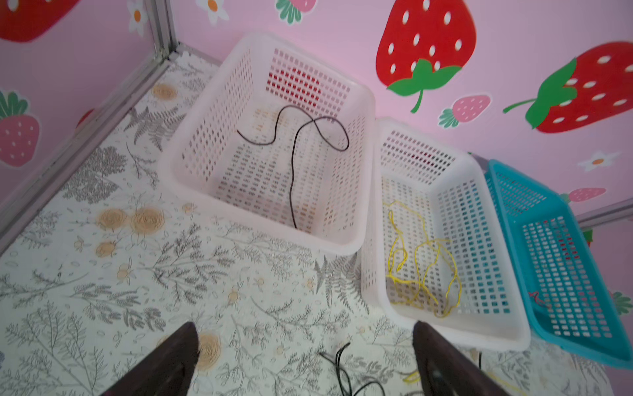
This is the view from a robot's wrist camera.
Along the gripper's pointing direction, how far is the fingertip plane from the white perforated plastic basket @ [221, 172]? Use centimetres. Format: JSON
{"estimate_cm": 29.9}

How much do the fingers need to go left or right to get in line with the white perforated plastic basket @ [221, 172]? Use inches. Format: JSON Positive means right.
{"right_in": -5.5}

